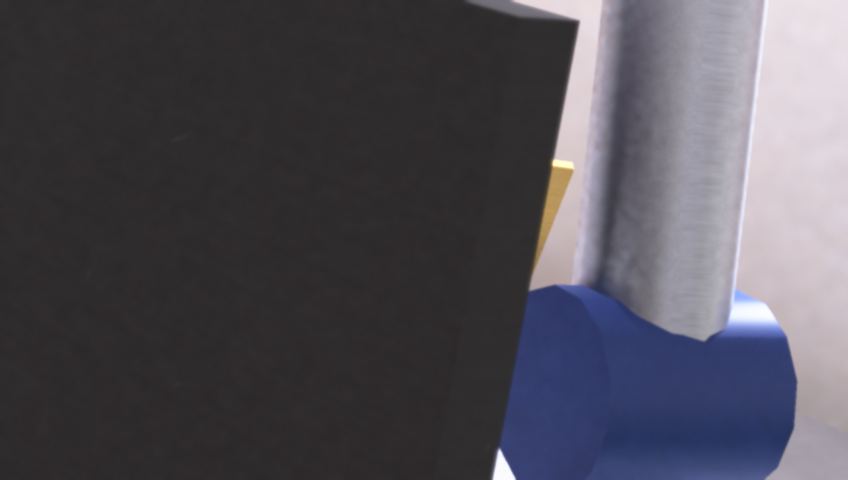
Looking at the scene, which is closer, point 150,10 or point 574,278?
point 150,10

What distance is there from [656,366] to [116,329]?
0.293 metres

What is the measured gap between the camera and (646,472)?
835 millimetres

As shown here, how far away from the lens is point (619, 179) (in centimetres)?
83.8

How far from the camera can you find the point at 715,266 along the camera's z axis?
841 mm

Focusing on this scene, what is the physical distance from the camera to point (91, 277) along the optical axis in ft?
1.966

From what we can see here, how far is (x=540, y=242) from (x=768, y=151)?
30.0 cm

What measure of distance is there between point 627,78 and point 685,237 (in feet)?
0.215

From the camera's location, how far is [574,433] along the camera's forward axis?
0.831 meters

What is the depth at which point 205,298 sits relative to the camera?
1.843 feet

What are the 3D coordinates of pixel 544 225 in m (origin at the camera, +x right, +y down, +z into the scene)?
(0.084, -0.010, 1.494)

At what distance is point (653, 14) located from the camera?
2.717 feet

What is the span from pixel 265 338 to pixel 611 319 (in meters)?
0.305

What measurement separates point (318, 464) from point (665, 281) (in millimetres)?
329

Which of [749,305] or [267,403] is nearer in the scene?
[267,403]

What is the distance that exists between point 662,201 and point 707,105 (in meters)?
0.041

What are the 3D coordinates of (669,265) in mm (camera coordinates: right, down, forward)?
(95, 10, 834)

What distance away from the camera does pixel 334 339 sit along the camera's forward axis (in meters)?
0.525

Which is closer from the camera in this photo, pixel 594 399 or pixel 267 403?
pixel 267 403

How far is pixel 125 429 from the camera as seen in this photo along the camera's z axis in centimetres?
58.9

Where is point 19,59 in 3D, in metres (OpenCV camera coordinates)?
(-0.117, -0.052, 0.622)
